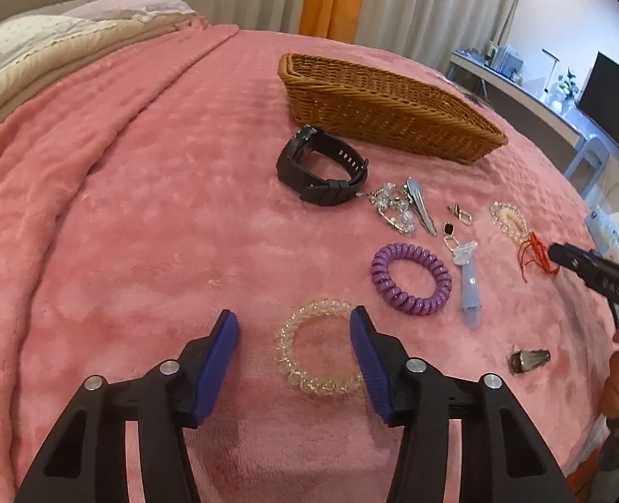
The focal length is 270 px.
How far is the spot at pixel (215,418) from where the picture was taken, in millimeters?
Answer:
Its depth is about 90mm.
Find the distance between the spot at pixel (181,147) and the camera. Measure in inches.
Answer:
The spot at pixel (181,147) sits about 8.1in away.
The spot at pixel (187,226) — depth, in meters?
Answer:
Looks like 0.152m.
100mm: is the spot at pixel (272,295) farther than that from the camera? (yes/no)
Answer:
yes
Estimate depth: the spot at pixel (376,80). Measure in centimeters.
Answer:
That's 34.5cm.
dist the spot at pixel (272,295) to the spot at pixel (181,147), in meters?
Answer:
Looks like 0.164m.
